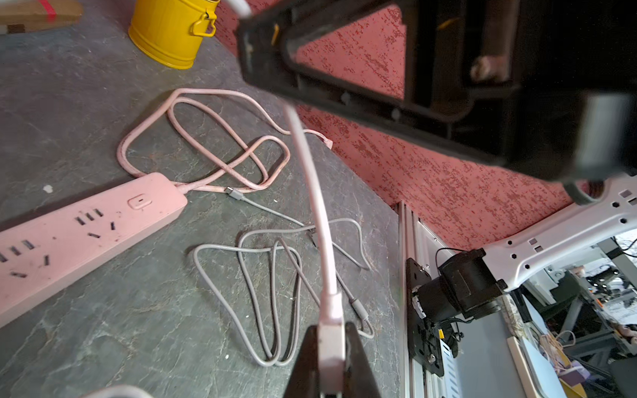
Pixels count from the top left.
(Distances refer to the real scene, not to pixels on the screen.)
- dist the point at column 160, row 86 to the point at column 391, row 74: 46.5 cm.
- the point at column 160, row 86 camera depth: 37.6 cm.
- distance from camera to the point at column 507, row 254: 35.1 cm.
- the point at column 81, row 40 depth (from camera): 33.4 cm.
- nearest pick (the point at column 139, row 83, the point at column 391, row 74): The point at column 139, row 83.
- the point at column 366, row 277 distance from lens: 42.7 cm.
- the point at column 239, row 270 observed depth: 29.3 cm.
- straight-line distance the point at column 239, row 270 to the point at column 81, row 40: 34.2 cm.
